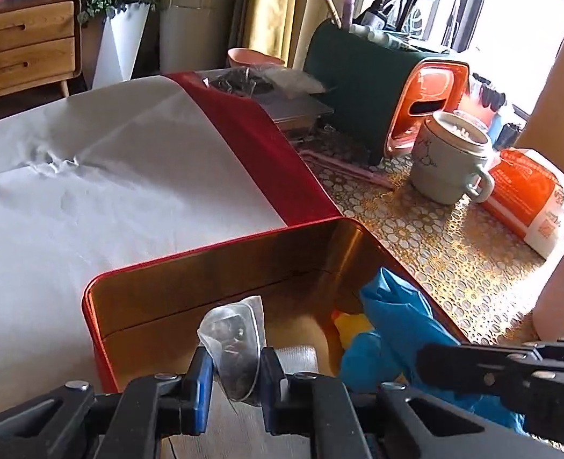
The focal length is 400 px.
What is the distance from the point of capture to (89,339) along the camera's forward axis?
0.228 meters

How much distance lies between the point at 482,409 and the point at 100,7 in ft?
5.173

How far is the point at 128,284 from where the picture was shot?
0.665 feet

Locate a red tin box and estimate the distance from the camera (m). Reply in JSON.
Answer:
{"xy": [152, 268], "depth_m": 0.207}

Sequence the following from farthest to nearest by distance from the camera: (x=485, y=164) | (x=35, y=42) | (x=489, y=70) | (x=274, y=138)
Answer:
(x=489, y=70) > (x=35, y=42) > (x=485, y=164) > (x=274, y=138)

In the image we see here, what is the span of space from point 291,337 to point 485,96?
253.3cm

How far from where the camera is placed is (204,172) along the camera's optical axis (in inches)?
14.07

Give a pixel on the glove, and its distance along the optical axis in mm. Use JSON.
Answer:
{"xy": [393, 337], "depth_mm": 176}

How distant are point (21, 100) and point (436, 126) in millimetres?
1531

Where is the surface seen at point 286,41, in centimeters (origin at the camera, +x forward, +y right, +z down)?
(152.1, 3.5, -76.8)

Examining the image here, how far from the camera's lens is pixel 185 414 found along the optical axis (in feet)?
0.283

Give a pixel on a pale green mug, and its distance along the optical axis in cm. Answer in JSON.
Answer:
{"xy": [450, 161], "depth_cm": 40.7}

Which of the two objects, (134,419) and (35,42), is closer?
(134,419)

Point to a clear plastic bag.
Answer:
[233, 348]

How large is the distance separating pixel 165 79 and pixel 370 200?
10.08 inches

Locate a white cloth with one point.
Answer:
(295, 359)

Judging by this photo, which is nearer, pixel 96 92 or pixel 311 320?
pixel 311 320

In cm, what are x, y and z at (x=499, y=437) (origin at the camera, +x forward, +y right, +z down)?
(6.4, 4.5, 4.0)

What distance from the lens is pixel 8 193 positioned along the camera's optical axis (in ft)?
1.003

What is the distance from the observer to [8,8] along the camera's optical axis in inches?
39.40

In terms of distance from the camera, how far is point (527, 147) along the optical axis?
88.2 centimetres

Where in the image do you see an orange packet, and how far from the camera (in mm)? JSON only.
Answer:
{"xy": [528, 198], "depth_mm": 429}

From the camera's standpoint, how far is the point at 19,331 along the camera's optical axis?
0.216 metres
